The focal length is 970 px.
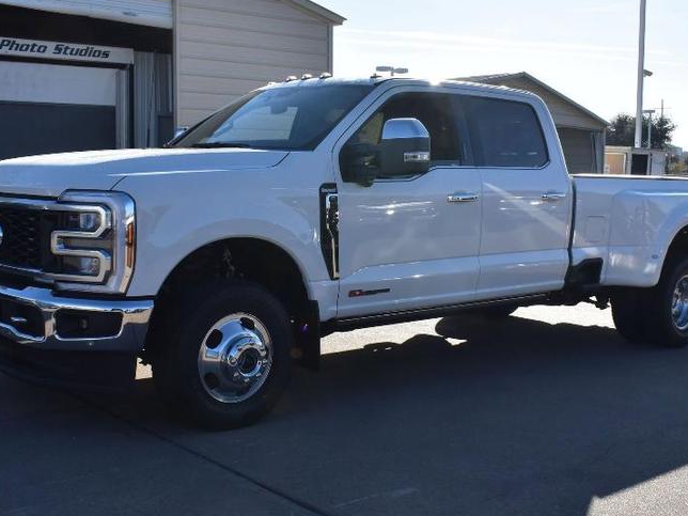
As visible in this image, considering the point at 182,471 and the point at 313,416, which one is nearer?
the point at 182,471

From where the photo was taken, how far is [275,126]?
653cm

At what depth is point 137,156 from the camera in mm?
5529

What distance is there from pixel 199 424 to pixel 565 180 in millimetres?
3682

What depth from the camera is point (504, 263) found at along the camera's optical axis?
716 centimetres

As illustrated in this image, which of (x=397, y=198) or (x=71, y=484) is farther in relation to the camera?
(x=397, y=198)

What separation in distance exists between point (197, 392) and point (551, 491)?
78.4 inches

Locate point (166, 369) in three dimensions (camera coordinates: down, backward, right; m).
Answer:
(0.62, -5.39, -0.99)

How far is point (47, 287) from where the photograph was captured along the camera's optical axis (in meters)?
5.23

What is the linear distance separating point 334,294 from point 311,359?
0.43 meters

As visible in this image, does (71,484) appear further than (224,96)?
No

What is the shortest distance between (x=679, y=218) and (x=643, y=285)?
734mm

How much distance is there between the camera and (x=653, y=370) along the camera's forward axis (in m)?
7.83

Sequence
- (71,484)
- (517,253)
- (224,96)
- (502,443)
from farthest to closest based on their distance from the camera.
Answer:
(224,96), (517,253), (502,443), (71,484)

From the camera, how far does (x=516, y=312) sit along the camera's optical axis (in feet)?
34.7

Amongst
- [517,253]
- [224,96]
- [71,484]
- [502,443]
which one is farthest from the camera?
[224,96]

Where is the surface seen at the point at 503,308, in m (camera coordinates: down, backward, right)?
(0.40, -7.79, 1.27)

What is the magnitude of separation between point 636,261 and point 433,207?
8.15 ft

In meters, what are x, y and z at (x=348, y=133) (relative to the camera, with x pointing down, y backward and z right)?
(-0.80, -6.21, 0.03)

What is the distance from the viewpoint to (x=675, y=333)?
8.68 metres

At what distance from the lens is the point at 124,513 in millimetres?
4382

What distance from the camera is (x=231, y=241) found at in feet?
18.8

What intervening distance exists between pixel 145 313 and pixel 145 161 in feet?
2.86
